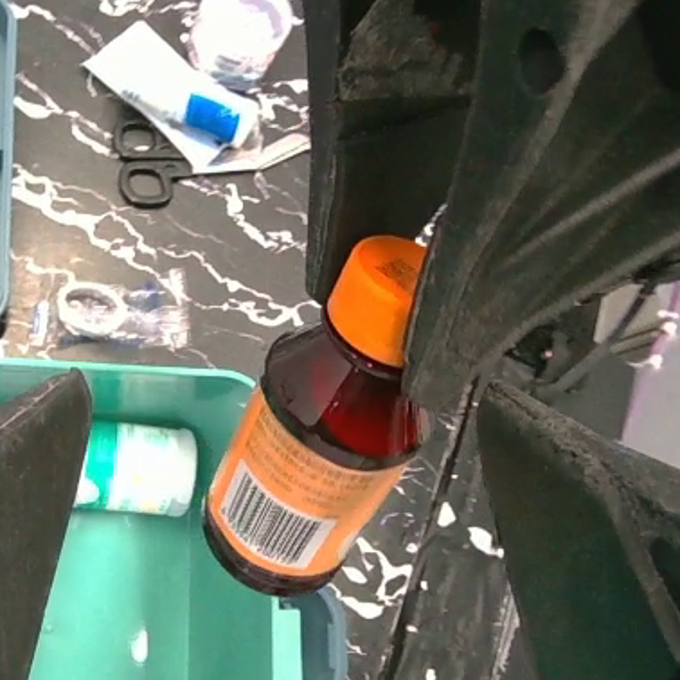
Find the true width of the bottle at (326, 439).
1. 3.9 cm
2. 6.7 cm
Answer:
1
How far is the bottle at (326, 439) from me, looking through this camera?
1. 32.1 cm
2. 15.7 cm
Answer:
2
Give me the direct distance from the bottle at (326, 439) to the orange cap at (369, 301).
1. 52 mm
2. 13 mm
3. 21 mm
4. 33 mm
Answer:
4
